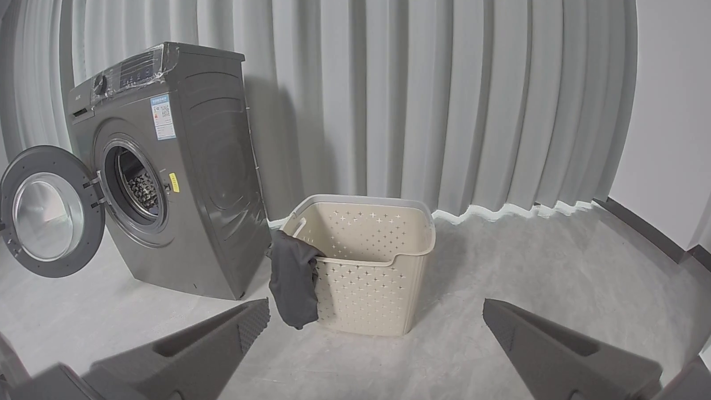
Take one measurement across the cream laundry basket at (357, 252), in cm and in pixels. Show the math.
Actual span ~ 43.0 cm
Edge pixels: (353, 333), (360, 196)
Span in pixels = sqrt((360 - 353)**2 + (333 - 196)**2) = 137 px
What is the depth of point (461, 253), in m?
0.998
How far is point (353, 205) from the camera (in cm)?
73.9
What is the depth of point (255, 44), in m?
0.870
